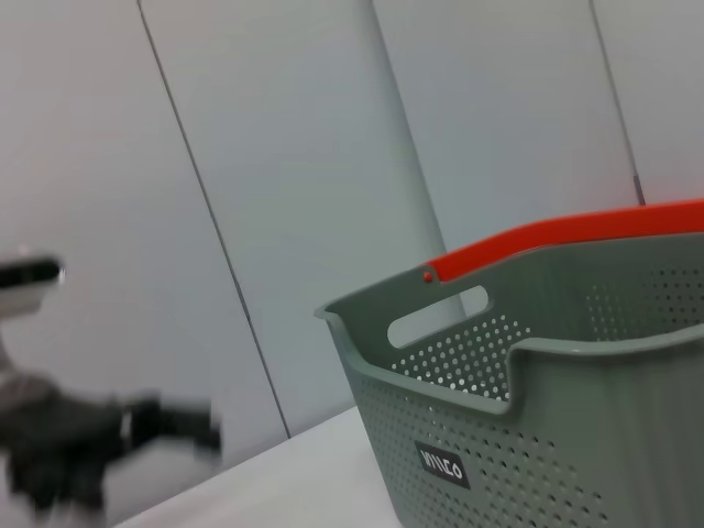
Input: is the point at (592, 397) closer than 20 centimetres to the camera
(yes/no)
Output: no
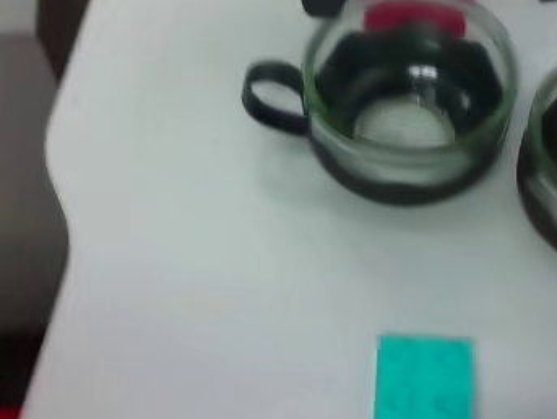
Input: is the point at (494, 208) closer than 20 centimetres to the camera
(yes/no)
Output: no
